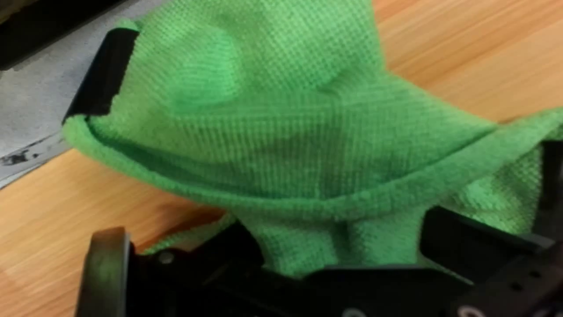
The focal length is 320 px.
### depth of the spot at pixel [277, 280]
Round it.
Around 8 centimeters.

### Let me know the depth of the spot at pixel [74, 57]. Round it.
It's about 68 centimeters away.

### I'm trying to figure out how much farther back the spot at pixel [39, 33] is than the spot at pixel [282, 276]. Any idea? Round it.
The spot at pixel [39, 33] is 56 centimeters farther back.

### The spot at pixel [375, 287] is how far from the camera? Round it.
I'd estimate 8 centimeters.

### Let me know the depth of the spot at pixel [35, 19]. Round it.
64 centimeters or so.

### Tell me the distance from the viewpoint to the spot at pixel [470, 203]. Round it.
Estimated at 12 centimeters.

